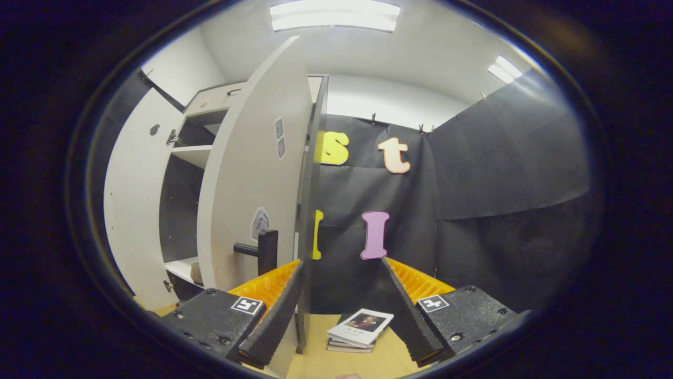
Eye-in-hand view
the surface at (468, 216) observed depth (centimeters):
66.4
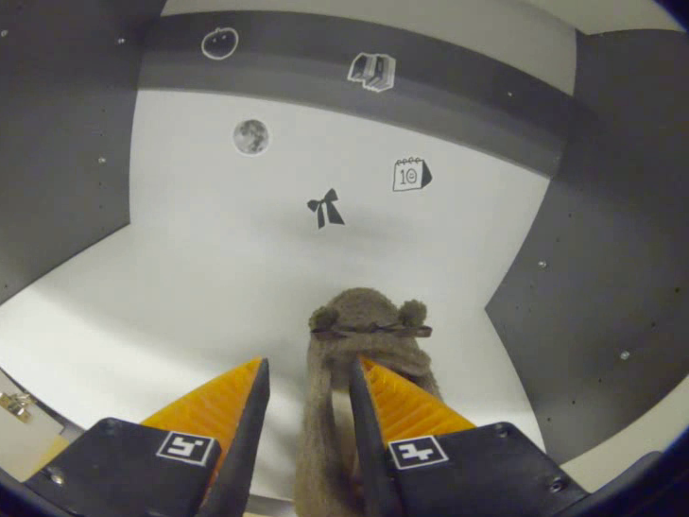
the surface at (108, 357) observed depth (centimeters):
16.1
